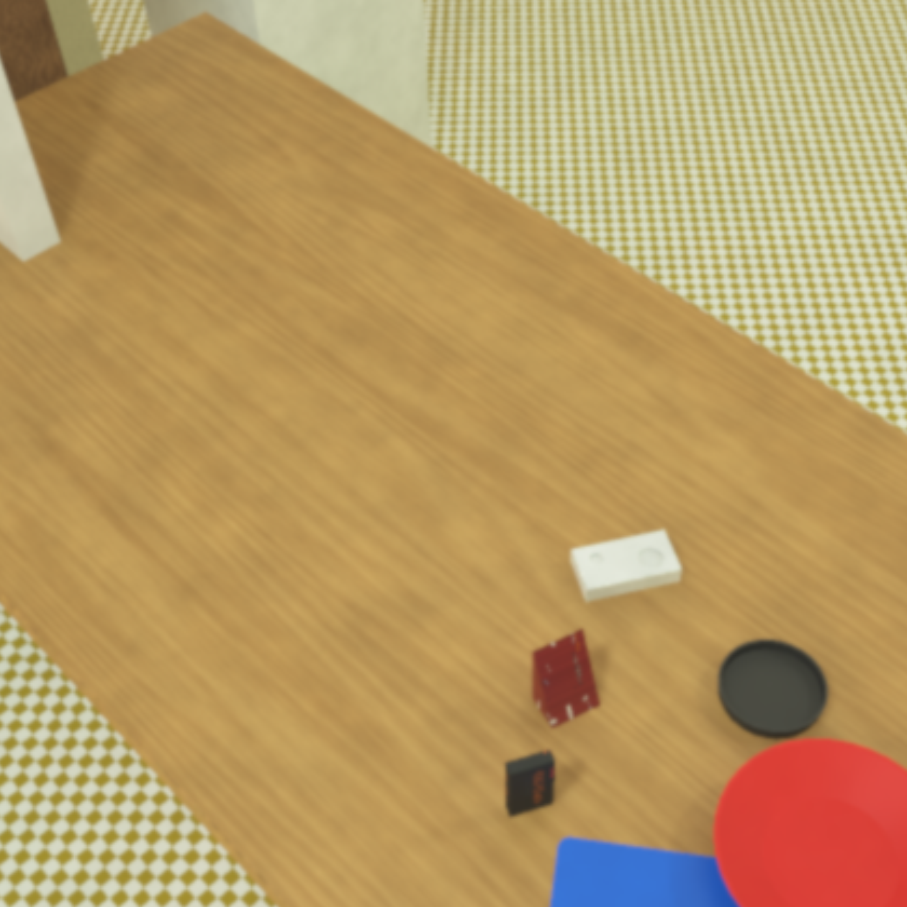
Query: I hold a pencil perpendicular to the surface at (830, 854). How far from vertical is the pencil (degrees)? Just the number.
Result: 0
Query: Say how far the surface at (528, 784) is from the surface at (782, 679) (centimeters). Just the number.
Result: 22
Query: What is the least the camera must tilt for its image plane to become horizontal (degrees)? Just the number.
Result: 42
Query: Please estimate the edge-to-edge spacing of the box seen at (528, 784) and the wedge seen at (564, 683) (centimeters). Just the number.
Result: 5
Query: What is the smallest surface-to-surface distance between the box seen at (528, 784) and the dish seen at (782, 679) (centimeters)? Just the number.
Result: 14
